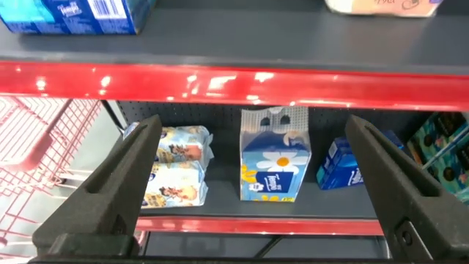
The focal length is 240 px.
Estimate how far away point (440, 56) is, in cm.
27.5
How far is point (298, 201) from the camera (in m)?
0.603
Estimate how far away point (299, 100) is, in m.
0.257
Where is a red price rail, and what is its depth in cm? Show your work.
Position in the image: (242, 81)
Edge pixels: (233, 103), (235, 68)
Apparent span = √((235 - 233)² + (103 - 68)²) = 35 px
Physical span ≈ 3.7 cm
Distance from the camera = focal length · physical span / apparent span = 240 · 3.7 / 35 = 25.4 cm
